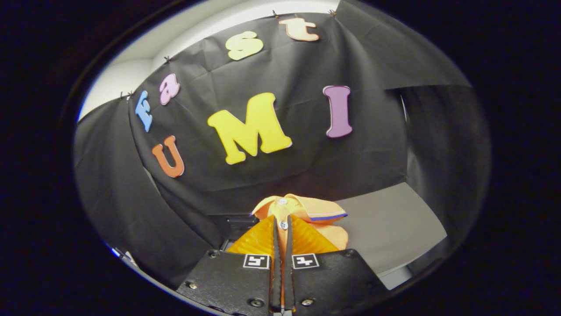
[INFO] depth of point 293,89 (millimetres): 565
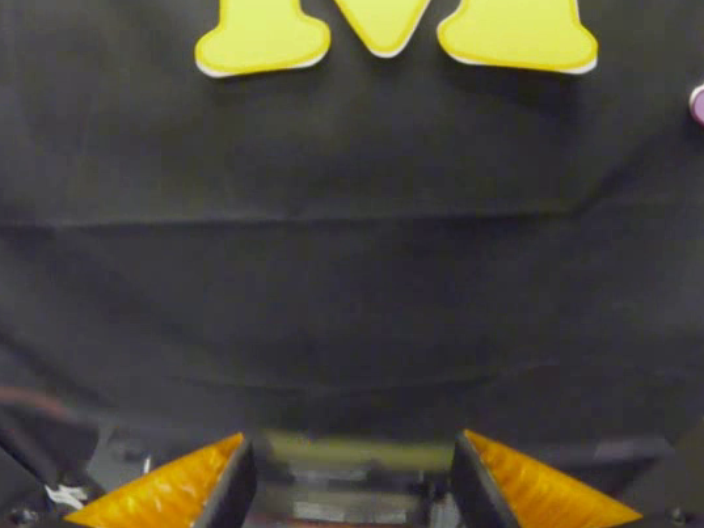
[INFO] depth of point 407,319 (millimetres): 518
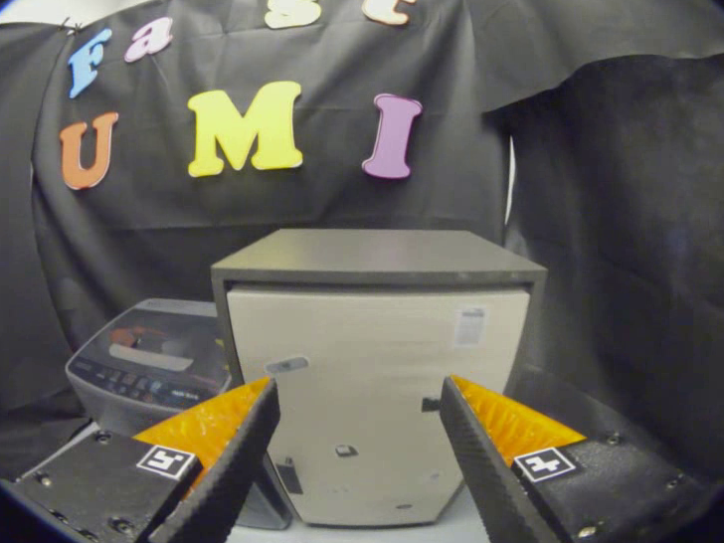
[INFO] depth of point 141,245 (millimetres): 904
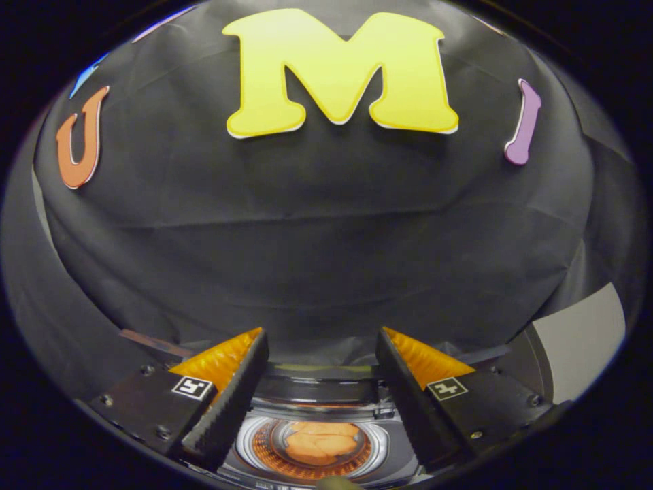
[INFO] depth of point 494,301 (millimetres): 617
